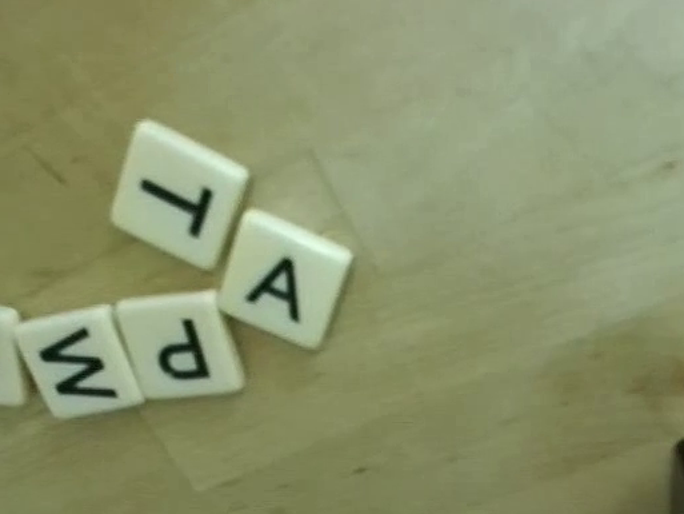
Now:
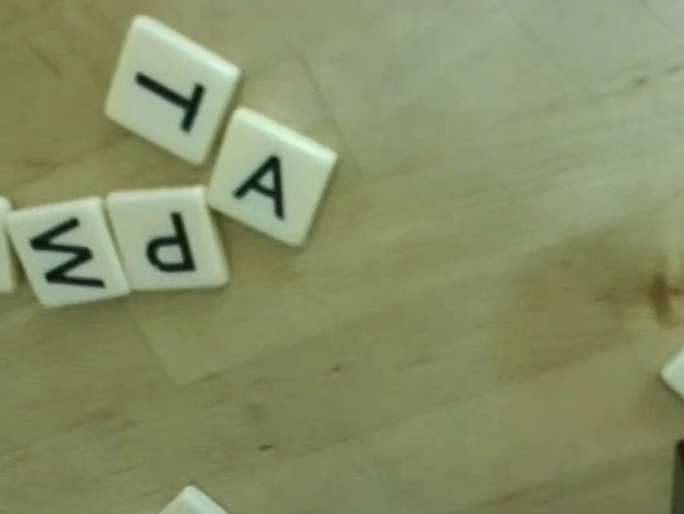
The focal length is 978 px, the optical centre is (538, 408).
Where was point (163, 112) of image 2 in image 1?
[170, 218]
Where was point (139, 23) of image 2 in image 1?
[143, 128]
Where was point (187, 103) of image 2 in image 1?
[194, 207]
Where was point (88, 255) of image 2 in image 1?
[99, 365]
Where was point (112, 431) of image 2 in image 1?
out of view
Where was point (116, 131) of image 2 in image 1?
[123, 238]
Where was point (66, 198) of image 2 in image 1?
[74, 307]
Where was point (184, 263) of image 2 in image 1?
[198, 370]
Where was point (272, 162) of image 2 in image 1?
[285, 264]
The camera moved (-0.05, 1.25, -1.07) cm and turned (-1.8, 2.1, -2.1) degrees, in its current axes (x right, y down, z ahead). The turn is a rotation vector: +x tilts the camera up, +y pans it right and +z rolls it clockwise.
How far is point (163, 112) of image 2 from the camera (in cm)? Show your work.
Same point in image 1: (170, 218)
Lens distortion: small
Without the rotation = (170, 218) rotated by (1.8, -2.1, 2.1) degrees = (134, 169)
Disparity in y = 169 - 112 = 57 px
Pixels from centre = 169 - 408 = -239 px
Depth = (focal length * move down - pixels from centre * move ahead) / disparity = (978 * 1.25 - (-239) * (-1.07)) / 57 = (1222.5 - 255.73) / 57 = 966.77 / 57 = 17.0 cm
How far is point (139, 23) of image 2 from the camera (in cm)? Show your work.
Same point in image 1: (143, 128)
Lens distortion: small
Without the rotation = (143, 128) rotated by (1.8, -2.1, 2.1) degrees = (108, 74)
Disparity in y = 74 - 23 = 51 px
Pixels from centre = 74 - 408 = -334 px
Depth = (focal length * move down - pixels from centre * move ahead) / disparity = (978 * 1.25 - (-334) * (-1.07)) / 51 = (1222.5 - 357.38) / 51 = 865.12 / 51 = 17.0 cm
